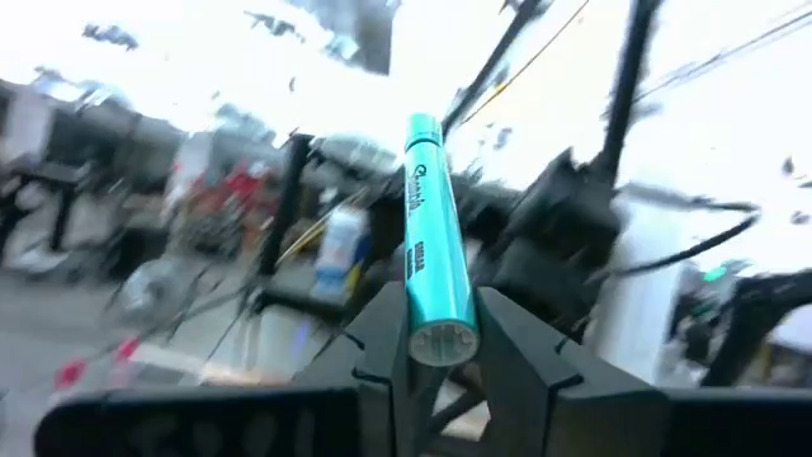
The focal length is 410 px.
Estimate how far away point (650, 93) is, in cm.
333.7
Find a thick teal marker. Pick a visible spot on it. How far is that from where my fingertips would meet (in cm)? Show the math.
Where the fingertips would meet: at (447, 304), depth ≈ 11.0 cm
Thick teal marker: at (444, 338), depth ≈ 9.4 cm
Ahead = object depth - fingertip depth = 9.4 - 11.0 = -1.6 cm
Right of the fingertips ≈ -0.2 cm
Down from the fingertips ≈ 0.5 cm
Distance = sqrt(ahead^2 + right^2 + down^2) = sqrt((-1.6)^2 + (-0.2)^2 + 0.5^2) = 1.7 cm
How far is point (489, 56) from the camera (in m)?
2.531
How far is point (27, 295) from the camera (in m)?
3.067
